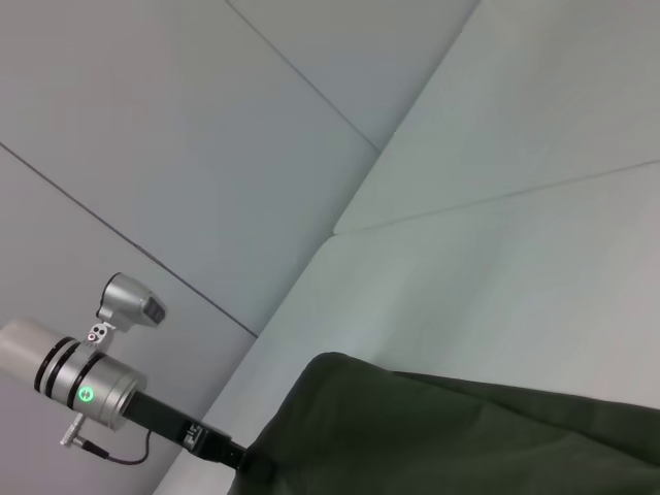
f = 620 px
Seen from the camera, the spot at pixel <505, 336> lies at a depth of 51.3 centimetres.
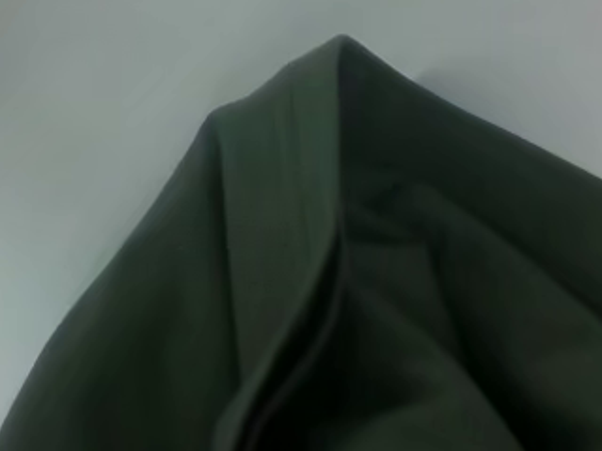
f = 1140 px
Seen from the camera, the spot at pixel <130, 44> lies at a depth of 40.1 centimetres.
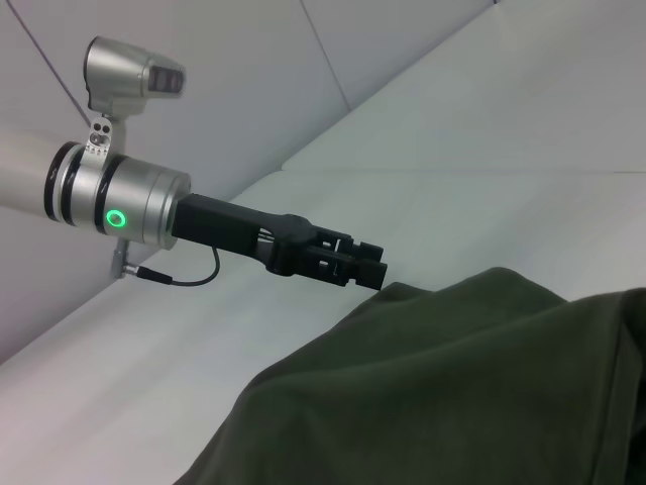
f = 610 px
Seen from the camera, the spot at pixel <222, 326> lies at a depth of 59.7 centimetres.
